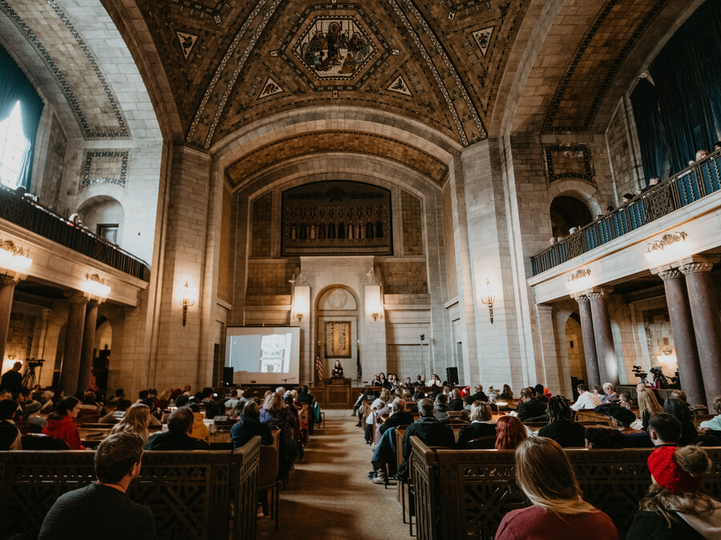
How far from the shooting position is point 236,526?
2.79 m

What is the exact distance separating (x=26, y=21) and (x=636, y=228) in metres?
13.5

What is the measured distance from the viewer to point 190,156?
13083 mm

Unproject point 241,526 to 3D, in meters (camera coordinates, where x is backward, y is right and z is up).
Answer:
(-2.90, -0.79, -1.70)

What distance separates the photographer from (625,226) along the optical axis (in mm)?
8398

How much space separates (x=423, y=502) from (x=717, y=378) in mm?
6232

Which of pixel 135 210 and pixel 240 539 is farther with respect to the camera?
pixel 135 210

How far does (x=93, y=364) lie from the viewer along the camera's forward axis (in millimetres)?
12512

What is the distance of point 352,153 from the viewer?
17.3 meters

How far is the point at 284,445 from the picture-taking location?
5258 mm

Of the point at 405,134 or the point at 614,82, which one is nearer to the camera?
the point at 614,82

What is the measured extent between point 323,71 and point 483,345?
9.51 m

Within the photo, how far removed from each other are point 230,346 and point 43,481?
42.3 feet

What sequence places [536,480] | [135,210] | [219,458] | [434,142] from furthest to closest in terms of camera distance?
[434,142] > [135,210] > [219,458] > [536,480]

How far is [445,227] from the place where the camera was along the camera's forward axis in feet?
55.9

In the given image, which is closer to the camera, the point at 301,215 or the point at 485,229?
the point at 485,229

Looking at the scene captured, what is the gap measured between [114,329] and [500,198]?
36.4ft

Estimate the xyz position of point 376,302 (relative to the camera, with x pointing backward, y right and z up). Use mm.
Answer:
(-16843, 608, -1246)

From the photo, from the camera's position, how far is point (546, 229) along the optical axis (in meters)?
11.9

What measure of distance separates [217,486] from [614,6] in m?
12.0

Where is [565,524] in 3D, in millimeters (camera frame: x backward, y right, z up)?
(-1464, 670, -832)

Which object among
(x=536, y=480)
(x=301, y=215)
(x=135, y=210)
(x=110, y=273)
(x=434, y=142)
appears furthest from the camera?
(x=301, y=215)

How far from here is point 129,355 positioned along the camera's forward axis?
11088mm
